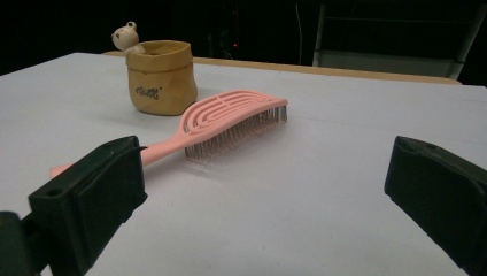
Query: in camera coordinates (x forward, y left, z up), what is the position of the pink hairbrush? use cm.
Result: (22.0, 1.9, 1.3)
